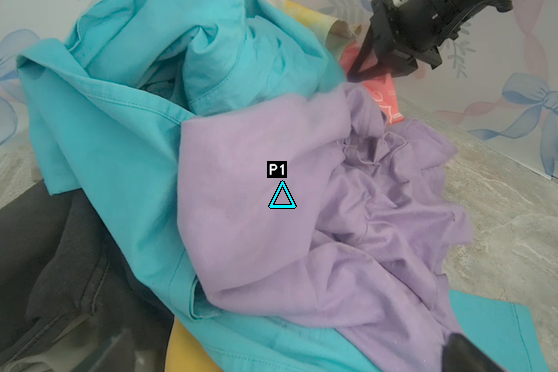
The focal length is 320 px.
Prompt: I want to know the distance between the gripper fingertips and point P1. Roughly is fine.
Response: 17 cm.

